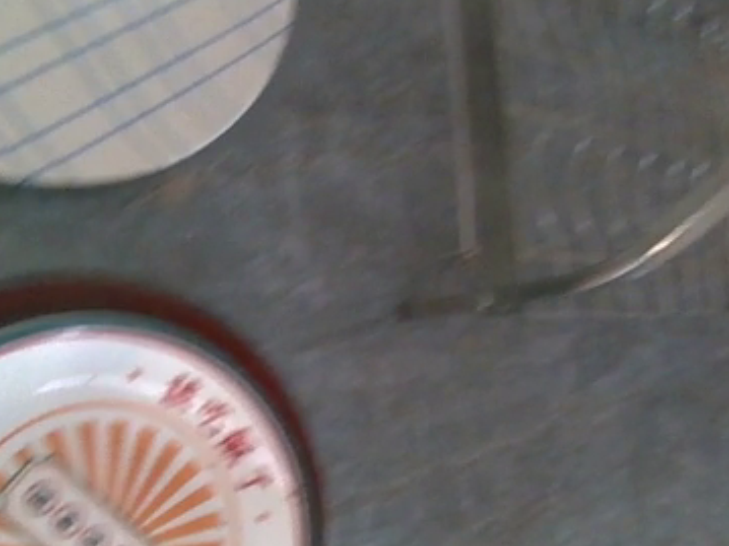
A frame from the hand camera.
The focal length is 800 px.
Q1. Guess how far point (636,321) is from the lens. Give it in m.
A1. 0.58 metres

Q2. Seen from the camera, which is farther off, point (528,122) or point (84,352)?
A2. point (528,122)

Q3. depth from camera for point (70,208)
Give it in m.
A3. 0.33 metres

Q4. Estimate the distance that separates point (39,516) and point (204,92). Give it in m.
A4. 0.19 metres

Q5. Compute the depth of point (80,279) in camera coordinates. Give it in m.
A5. 0.32 metres

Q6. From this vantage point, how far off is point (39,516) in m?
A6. 0.27 metres

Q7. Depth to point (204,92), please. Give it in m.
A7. 0.35 metres

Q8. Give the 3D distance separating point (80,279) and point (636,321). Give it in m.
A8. 0.41 metres

